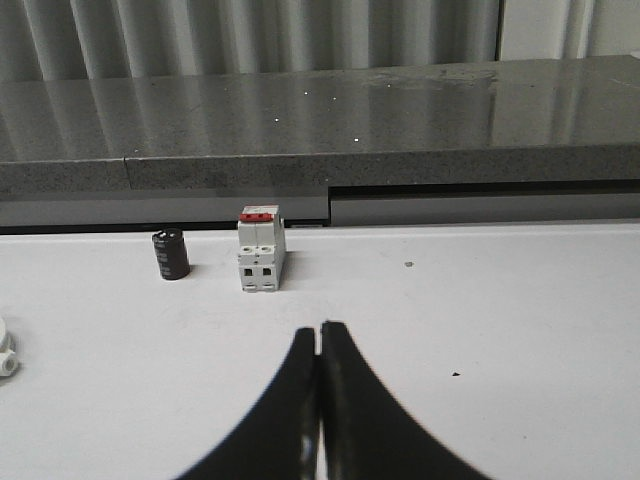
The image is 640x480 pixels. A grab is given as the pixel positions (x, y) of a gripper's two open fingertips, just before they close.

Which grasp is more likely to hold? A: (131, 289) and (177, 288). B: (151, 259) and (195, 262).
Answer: B

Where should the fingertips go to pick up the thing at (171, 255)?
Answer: [[147, 266], [197, 255]]

